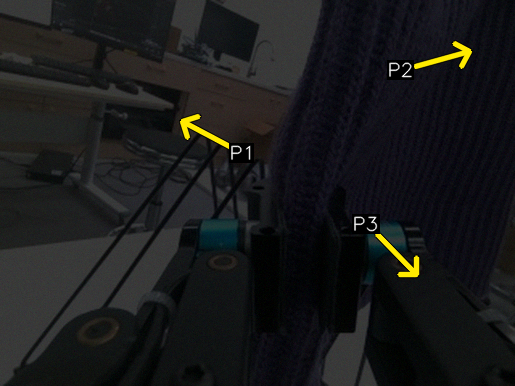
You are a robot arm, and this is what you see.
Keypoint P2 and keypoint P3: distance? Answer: The distance is about 0.15 meters.
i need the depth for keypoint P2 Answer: It's about 0.17 meters away.
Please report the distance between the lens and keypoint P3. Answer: 0.07 meters or so.
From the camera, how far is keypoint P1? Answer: 2.87 meters.
